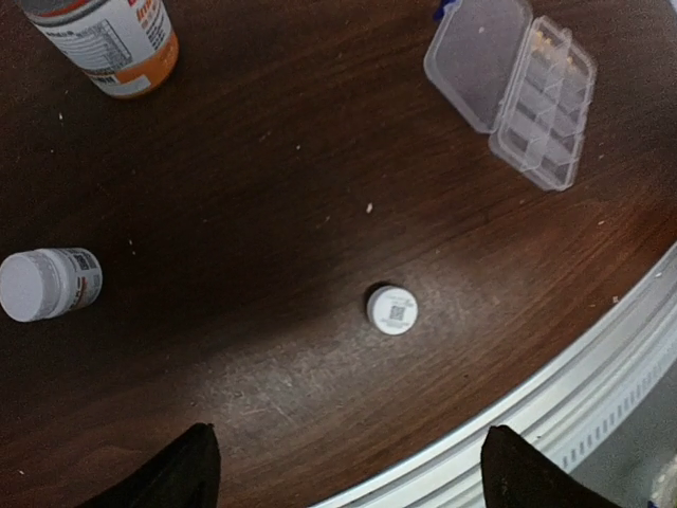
- Splitting the picture with one vertical line so the white cap at x=391, y=306 and the orange bottle at x=121, y=41 land on different sides, which side gets the orange bottle at x=121, y=41: right or left?
A. right
B. left
- B
- If this photo were converted to a disparity image with closer points shown lighter, which would be darker, the orange bottle at x=121, y=41 or the white cap at x=391, y=306?
A. the orange bottle
B. the white cap
- B
- Suppose a robot must pull the white bottle at x=46, y=283, not push it, so it lines up with the image centre. Which side of the white bottle at x=46, y=283 should the gripper hold, left or right?
A. left
B. right
- B
- Pick the item nearer the photo's right edge: the white cap at x=391, y=306 or the orange bottle at x=121, y=41?
A. the orange bottle
B. the white cap
- B
- Trimming the image upward from its lower edge, which of the orange bottle at x=121, y=41 or the white cap at x=391, y=306 is the first to be trimmed off?
A. the white cap
B. the orange bottle
- A
- In an image editor, if I drag the white bottle at x=46, y=283 horizontally until it overlaps the gripper, which direction, right or left, do I drag?
A. left
B. right
- B
